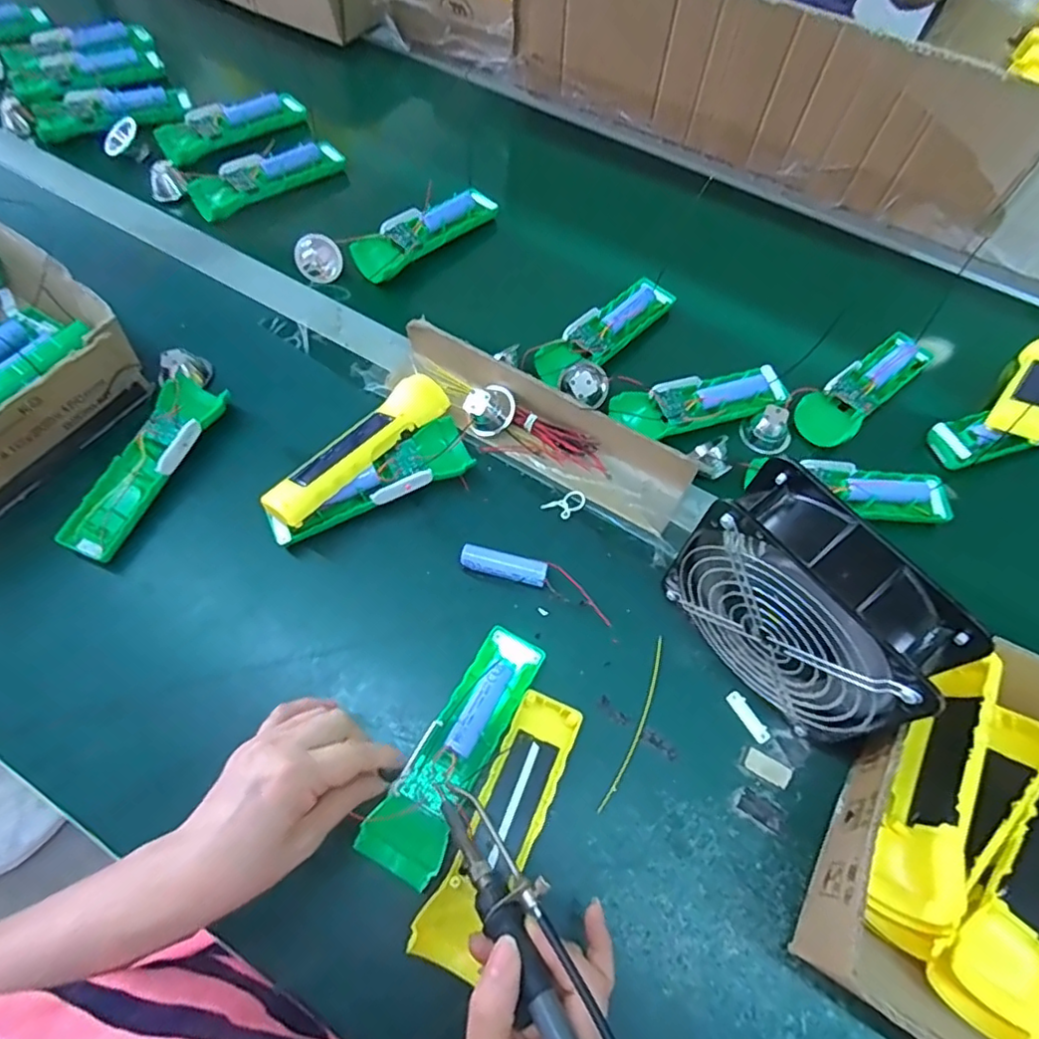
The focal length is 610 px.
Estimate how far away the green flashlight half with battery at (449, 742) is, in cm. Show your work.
Edge pixels: (535, 646), (385, 868)
True size: about 17.5 cm
Size in the image = sqrt((535 - 385)^2 + (868 - 646)^2) = 268 px
Depth = focal length * true size / size in the image = 610 * 17.5 / 268 = 39.8 cm
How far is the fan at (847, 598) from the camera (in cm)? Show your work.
Edge pixels: (708, 511), (935, 713)
True size: about 19.1 cm
Size in the image = sqrt((935 - 708)^2 + (713 - 511)^2) = 304 px
Depth = focal length * true size / size in the image = 610 * 19.1 / 304 = 38.3 cm
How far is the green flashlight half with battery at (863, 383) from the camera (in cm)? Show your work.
Edge pixels: (800, 437), (927, 349)
True size: about 14.0 cm
Size in the image = sqrt((927 - 800)^2 + (437 - 349)^2) = 155 px
Depth = focal length * true size / size in the image = 610 * 14.0 / 155 = 55.1 cm
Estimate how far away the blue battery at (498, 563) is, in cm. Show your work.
Edge pixels: (459, 555), (546, 576)
True size: about 6.8 cm
Size in the image = sqrt((546 - 459)^2 + (576 - 555)^2) = 89 px
Depth = focal length * true size / size in the image = 610 * 6.8 / 89 = 46.6 cm
